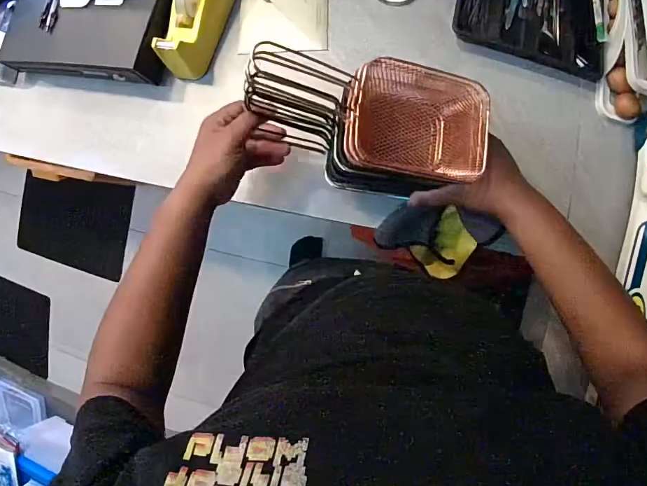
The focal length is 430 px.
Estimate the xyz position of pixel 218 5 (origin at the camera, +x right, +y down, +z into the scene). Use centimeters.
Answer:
(-16.6, -36.0, 57.7)

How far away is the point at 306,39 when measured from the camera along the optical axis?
59.3cm

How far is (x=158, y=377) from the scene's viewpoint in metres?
0.389

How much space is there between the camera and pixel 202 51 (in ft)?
1.936

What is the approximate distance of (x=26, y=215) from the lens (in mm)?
1629

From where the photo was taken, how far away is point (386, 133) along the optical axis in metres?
0.434

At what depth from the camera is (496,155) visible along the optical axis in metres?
0.464

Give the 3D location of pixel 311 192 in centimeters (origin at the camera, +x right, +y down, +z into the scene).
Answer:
(-1.7, -7.1, 60.7)

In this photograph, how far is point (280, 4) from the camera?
0.586m

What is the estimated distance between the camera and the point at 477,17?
58.0cm

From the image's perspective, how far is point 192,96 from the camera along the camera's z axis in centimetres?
61.0
